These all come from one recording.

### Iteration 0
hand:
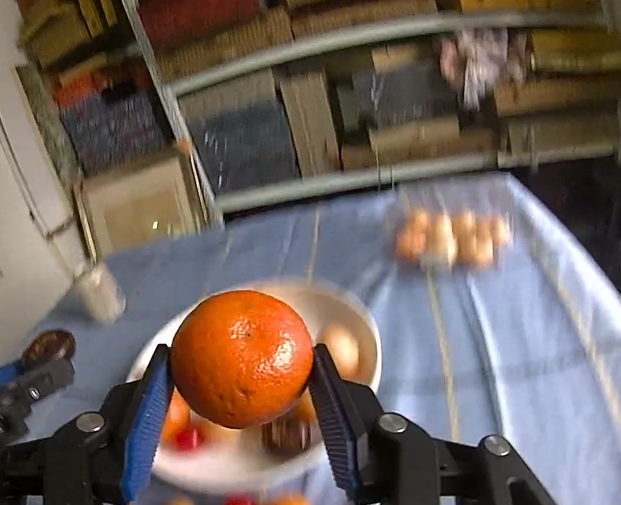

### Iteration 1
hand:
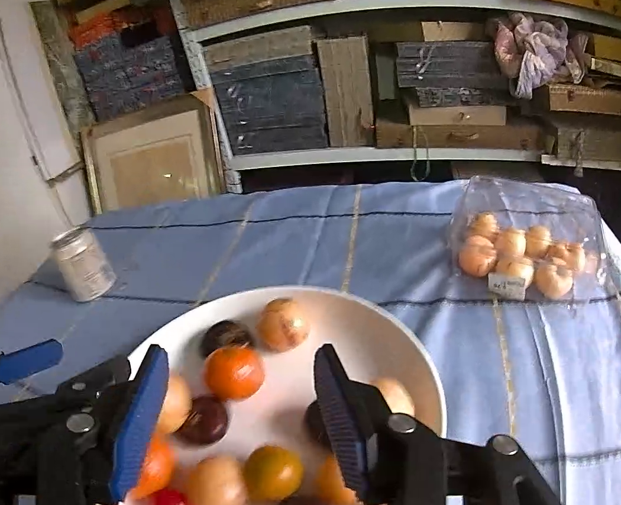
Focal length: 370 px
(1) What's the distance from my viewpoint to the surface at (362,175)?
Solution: 1298 millimetres
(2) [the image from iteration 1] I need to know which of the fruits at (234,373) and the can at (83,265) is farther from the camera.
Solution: the can
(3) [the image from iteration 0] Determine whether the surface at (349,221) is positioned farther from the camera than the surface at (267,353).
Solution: yes
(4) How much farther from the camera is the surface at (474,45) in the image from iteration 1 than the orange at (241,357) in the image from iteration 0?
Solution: 855 millimetres
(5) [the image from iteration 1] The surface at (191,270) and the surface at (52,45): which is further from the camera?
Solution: the surface at (52,45)
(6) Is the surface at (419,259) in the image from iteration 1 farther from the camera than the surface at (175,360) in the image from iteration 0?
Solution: yes
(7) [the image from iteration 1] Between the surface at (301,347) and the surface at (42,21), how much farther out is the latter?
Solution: 699 millimetres
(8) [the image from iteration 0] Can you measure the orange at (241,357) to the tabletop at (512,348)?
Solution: 302 millimetres
